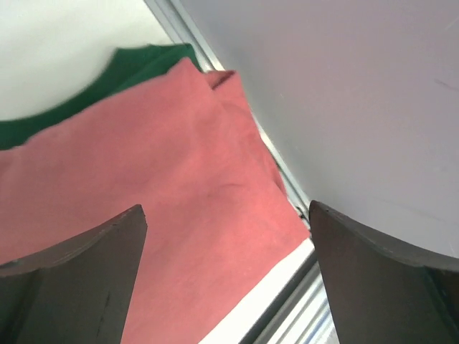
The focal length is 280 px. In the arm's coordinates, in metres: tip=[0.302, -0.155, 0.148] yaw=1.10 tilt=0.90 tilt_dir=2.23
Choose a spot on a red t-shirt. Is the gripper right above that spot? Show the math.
Red t-shirt: pixel (172, 172)
Spot straight below the gripper: (163, 182)
Gap right in the image ≈ 0.010 m
Gap up in the image ≈ 0.009 m
Image right, in the arm's axes = (cos(yaw), sin(yaw)) = (cos(1.10), sin(1.10)) = (0.454, 0.891)
Image up, in the arm's axes = (-sin(yaw), cos(yaw)) = (-0.891, 0.454)
Move = gap right × image right + gap up × image up = 0.010 × (0.454, 0.891) + 0.009 × (-0.891, 0.454) = (-0.003, 0.013) m
Target = tip + move = (0.302, -0.155) + (-0.003, 0.013) = (0.299, -0.142) m
Distance to move = √((-0.003)² + 0.013²) = 0.013 m
Lined up (within 0.02 m)? 0.013 < 0.02, so yes
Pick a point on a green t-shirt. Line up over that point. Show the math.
Green t-shirt: pixel (140, 66)
Spot straight below the gripper: (163, 182)
Gap right in the image ≈ -0.016 m
Gap up in the image ≈ 0.109 m
Image right, in the arm's axes = (cos(yaw), sin(yaw)) = (cos(1.10), sin(1.10)) = (0.454, 0.891)
Image up, in the arm's axes = (-sin(yaw), cos(yaw)) = (-0.891, 0.454)
Move = gap right × image right + gap up × image up = -0.016 × (0.454, 0.891) + 0.109 × (-0.891, 0.454) = (-0.104, 0.035) m
Target = tip + move = (0.302, -0.155) + (-0.104, 0.035) = (0.198, -0.120) m
Distance to move = √((-0.104)² + 0.035²) = 0.110 m
Already lined up (within 0.02 m)? 0.110 ≥ 0.02, so no
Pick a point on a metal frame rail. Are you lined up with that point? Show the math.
Metal frame rail: pixel (287, 315)
Spot straight below the gripper: (163, 182)
Gap right in the image ≈ 0.170 m
Gap up in the image ≈ -0.200 m
Image right, in the arm's axes = (cos(yaw), sin(yaw)) = (cos(1.10), sin(1.10)) = (0.454, 0.891)
Image up, in the arm's axes = (-sin(yaw), cos(yaw)) = (-0.891, 0.454)
Move = gap right × image right + gap up × image up = 0.170 × (0.454, 0.891) + (-0.200) × (-0.891, 0.454) = (0.255, 0.061) m
Target = tip + move = (0.302, -0.155) + (0.255, 0.061) = (0.557, -0.094) m
Distance to move = √(0.255² + 0.061²) = 0.262 m
Lined up (within 0.02 m)? 0.262 ≥ 0.02, so no
